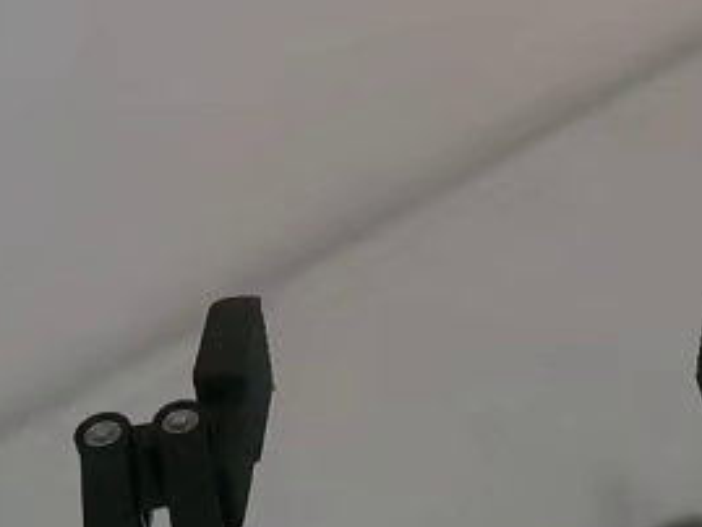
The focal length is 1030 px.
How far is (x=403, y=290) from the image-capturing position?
0.321 metres

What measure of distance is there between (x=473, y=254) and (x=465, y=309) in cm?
2.6

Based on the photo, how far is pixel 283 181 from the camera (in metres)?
0.333

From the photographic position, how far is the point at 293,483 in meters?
0.269

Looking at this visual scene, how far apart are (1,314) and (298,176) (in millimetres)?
99

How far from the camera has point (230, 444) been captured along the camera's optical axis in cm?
14.8

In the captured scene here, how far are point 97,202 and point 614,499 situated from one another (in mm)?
163

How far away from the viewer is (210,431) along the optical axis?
147mm

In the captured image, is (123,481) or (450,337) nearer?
(123,481)

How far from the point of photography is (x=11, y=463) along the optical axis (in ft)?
0.955

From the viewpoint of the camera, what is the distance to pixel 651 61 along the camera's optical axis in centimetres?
40.7

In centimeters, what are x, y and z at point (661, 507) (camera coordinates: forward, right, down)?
(24.7, 7.6, 5.9)

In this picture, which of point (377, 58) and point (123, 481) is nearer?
point (123, 481)

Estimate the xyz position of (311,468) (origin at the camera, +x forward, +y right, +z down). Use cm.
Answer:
(27.2, -1.0, 5.3)

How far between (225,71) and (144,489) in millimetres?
182

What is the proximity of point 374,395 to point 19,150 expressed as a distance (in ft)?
0.380

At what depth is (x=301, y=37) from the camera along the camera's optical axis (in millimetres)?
313

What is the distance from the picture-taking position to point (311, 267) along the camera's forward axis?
34.1 cm

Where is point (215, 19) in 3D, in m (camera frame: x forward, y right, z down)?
(0.294, -0.038, -0.070)
